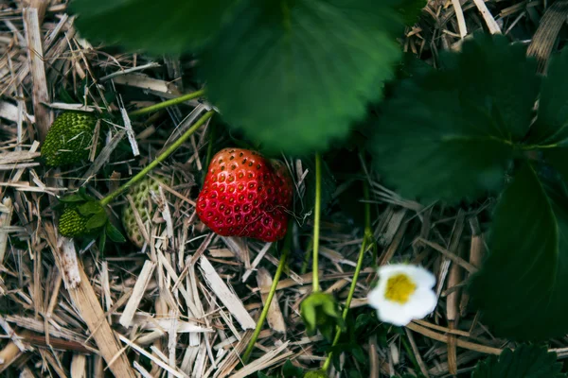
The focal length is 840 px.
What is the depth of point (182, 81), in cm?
33.4
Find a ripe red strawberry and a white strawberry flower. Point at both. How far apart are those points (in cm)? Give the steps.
Ripe red strawberry: at (245, 196), depth ≈ 31.3 cm
White strawberry flower: at (403, 294), depth ≈ 31.5 cm
Difference in the image plane ≈ 6.9 cm
Depth difference = 31.5 - 31.3 = 0.2 cm
Distance = sqrt(difference in the image plane^2 + depth difference^2) = sqrt(6.9^2 + 0.2^2) = 6.9 cm
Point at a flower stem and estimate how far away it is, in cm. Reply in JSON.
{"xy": [358, 269], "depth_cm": 31.5}
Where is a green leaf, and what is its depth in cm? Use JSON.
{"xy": [455, 123], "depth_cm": 28.4}
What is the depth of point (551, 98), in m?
0.287
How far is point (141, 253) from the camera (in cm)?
34.3
